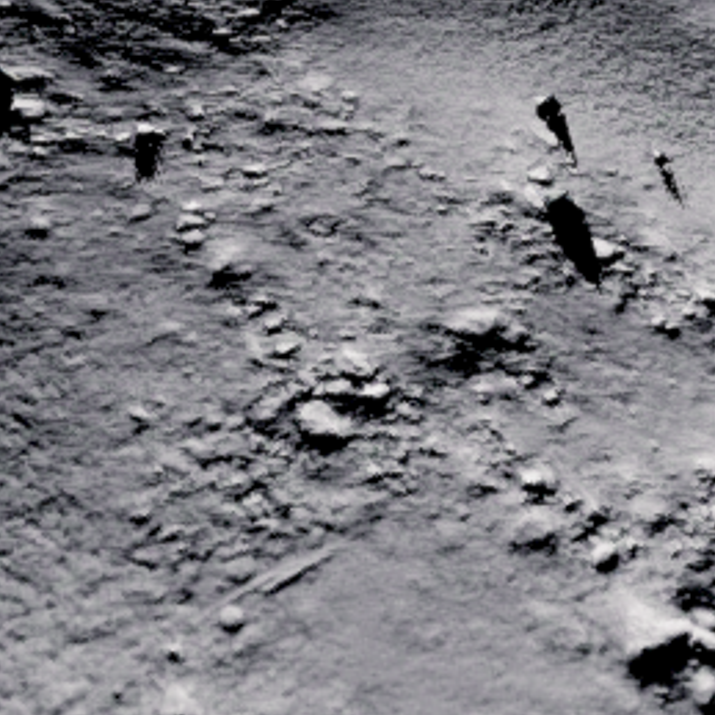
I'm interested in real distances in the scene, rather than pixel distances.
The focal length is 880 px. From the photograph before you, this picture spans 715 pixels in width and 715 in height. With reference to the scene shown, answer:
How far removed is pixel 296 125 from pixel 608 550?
701 millimetres

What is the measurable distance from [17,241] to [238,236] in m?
0.25

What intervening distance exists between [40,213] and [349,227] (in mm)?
366

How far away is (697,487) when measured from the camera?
930mm

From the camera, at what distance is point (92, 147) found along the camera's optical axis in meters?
1.13

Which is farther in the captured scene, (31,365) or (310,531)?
(31,365)

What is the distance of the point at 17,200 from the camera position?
3.45 ft

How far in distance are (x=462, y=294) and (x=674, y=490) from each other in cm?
32

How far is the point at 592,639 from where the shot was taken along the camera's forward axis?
814 mm

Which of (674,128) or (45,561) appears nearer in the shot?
(45,561)

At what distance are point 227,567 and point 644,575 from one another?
0.38 meters

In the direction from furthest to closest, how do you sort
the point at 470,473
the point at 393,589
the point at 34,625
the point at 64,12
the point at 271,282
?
1. the point at 64,12
2. the point at 271,282
3. the point at 470,473
4. the point at 393,589
5. the point at 34,625

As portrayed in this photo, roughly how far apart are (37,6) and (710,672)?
125cm

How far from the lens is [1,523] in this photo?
31.7 inches

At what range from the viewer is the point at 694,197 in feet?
4.12

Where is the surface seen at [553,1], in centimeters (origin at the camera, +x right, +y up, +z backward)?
(38, 69, -160)

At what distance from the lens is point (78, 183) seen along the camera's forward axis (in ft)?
3.56

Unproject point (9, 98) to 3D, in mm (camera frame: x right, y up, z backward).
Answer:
(-466, 353, -1171)

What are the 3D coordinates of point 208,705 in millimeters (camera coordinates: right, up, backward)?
(-111, -257, -739)

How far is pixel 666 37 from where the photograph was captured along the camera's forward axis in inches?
61.9

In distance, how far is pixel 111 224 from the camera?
1.05m

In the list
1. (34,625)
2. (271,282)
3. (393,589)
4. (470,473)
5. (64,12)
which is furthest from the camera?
(64,12)

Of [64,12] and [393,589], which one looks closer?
[393,589]
